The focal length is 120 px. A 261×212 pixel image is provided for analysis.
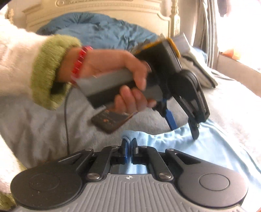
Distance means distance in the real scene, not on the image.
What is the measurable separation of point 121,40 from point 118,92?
595 millimetres

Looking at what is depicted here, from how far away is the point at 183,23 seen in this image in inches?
42.62

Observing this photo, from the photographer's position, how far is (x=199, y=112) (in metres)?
0.173

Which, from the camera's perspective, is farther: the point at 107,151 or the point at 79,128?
the point at 79,128

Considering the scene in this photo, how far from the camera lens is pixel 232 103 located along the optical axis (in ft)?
1.209

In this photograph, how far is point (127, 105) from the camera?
6.29 inches

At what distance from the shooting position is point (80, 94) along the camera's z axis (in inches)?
16.50

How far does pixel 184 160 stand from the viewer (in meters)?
0.075

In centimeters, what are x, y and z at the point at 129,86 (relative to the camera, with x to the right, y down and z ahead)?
(0.0, -3.3, 15.6)

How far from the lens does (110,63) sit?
15.0cm

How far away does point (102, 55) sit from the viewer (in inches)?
5.78

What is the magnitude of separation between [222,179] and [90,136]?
0.257 m

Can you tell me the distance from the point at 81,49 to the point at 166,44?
0.378ft

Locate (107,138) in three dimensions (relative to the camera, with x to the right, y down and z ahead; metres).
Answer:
(-0.047, 0.056, 0.258)

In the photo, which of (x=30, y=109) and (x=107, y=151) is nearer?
(x=107, y=151)

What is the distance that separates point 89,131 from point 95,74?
161mm

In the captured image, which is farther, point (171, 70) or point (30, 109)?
point (30, 109)
